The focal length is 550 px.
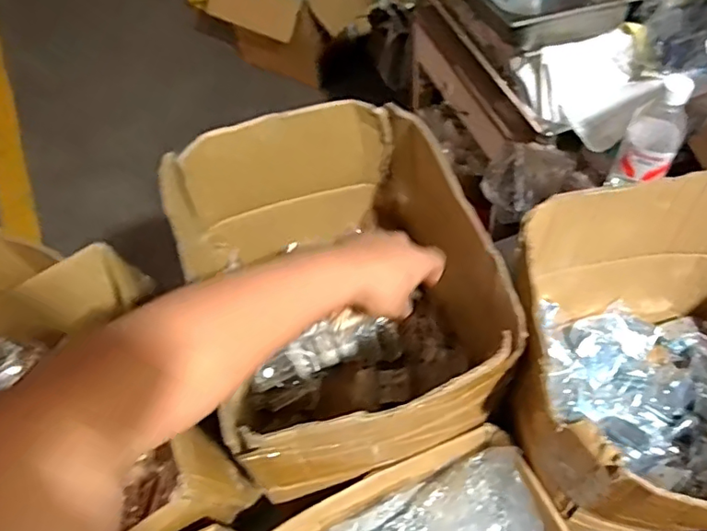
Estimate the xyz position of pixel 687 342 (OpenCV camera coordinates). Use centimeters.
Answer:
(41.3, 9.5, 61.8)

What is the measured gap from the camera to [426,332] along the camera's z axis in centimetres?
66.7

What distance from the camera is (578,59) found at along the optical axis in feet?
2.989

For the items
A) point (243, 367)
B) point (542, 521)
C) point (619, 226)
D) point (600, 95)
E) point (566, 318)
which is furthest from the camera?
point (600, 95)

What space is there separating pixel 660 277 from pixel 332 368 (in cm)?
40.5

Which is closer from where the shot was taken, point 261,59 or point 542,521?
point 542,521

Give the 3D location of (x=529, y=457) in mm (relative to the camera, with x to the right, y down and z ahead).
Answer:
(158, 173, 454)

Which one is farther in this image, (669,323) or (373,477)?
(669,323)

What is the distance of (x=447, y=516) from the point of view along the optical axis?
46.9cm

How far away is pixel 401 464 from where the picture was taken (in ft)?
1.573

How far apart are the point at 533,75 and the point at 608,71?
124 mm

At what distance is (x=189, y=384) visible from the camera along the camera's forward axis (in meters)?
0.325

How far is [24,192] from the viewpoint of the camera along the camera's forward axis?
187.7cm

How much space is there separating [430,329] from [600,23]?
0.617 m

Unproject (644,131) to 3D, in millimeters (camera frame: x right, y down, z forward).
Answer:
(360, -162, 658)

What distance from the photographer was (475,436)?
0.493 metres

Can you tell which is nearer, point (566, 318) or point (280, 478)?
point (280, 478)

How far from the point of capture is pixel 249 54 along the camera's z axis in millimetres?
2257

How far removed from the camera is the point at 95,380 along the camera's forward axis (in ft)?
0.999

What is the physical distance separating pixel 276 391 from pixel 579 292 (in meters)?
0.373

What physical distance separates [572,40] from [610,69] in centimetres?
8.1

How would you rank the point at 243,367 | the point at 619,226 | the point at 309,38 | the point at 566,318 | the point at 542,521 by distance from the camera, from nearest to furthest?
1. the point at 243,367
2. the point at 542,521
3. the point at 619,226
4. the point at 566,318
5. the point at 309,38
